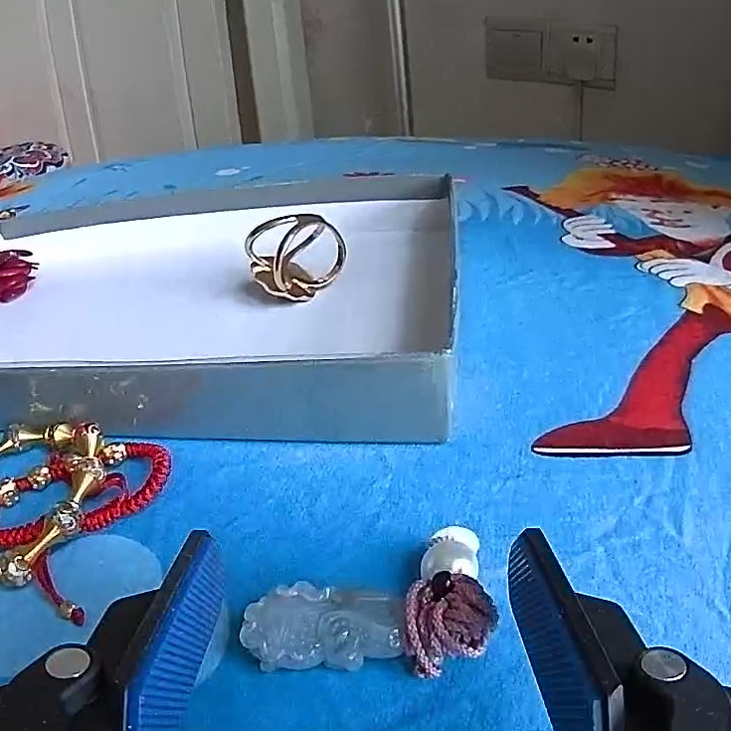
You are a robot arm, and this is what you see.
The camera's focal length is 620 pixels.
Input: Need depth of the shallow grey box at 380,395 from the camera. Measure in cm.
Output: 17.6 centimetres
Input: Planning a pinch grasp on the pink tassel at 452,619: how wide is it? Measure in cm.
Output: 2.1 centimetres
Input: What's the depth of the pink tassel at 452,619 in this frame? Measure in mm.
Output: 124 millimetres
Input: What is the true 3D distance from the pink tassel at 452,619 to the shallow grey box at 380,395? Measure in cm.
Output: 7.1 centimetres
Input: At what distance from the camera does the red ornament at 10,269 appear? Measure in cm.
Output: 30.1 centimetres
